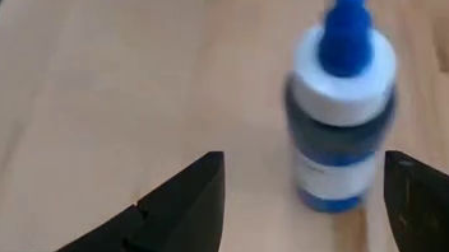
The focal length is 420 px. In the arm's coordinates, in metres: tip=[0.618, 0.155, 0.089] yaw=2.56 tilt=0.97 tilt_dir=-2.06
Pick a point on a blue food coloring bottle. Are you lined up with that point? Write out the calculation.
Blue food coloring bottle: pixel (341, 105)
Where the gripper would land if lowered straight down: (320, 246)
Gap right in the picture ≈ 0.010 m
Gap up in the picture ≈ 0.012 m
Picture right, in the arm's axes = (cos(yaw), sin(yaw)) = (cos(2.56), sin(2.56)) = (-0.836, 0.549)
Picture up, in the arm's axes = (-sin(yaw), cos(yaw)) = (-0.549, -0.836)
Move = gap right × picture right + gap up × picture up = 0.010 × (-0.836, 0.549) + 0.012 × (-0.549, -0.836) = (-0.015, -0.005) m
Target = tip + move = (0.618, 0.155) + (-0.015, -0.005) = (0.603, 0.150) m
Length of the move = √((-0.015)² + (-0.005)²) = 0.016 m
Lined up (within 0.02 m)? 0.016 < 0.02, so yes
